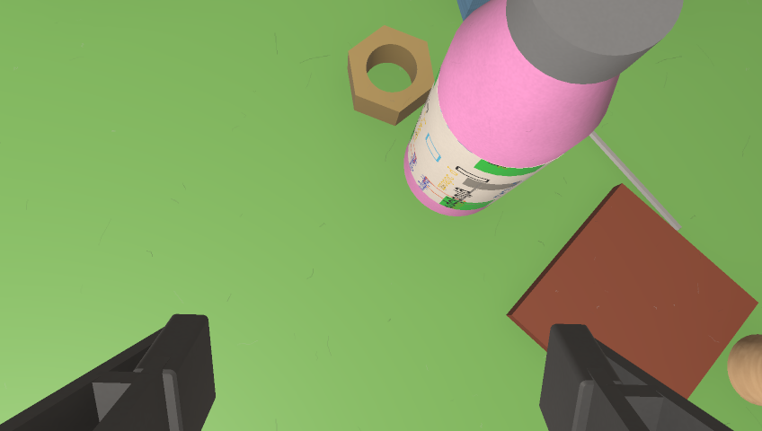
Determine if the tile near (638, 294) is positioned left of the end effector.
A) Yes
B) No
B
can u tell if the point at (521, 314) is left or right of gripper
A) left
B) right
B
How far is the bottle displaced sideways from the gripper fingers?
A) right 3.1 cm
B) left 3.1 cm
A
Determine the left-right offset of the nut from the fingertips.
Right 0.6 cm
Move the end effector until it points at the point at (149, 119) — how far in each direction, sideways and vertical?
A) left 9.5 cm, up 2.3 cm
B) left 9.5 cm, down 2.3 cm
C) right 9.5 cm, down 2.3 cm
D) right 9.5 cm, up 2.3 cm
A
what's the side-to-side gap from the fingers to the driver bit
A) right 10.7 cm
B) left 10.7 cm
A
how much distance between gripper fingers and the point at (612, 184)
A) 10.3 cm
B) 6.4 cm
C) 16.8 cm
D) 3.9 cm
C
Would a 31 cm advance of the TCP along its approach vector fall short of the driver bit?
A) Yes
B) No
B
